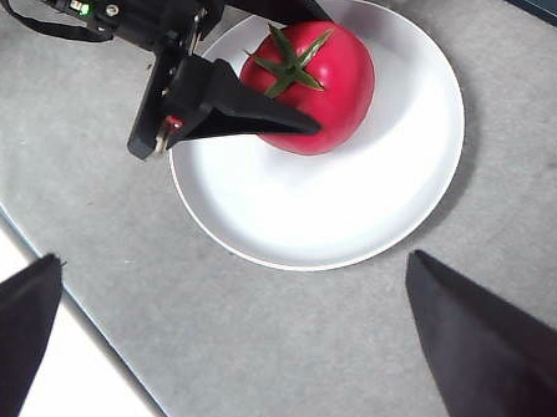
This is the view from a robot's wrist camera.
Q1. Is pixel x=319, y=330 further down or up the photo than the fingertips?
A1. down

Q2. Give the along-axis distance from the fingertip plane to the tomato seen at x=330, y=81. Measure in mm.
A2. 191 millimetres

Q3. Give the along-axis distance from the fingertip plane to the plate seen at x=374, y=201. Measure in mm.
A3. 196 millimetres

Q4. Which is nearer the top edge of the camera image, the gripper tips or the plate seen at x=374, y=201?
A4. the plate seen at x=374, y=201

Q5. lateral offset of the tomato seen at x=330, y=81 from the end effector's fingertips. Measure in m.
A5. right: 0.052 metres

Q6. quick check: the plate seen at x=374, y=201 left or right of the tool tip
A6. right

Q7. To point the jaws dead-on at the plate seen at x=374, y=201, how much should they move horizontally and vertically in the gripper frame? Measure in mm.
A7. right: 84 millimetres / down: 87 millimetres

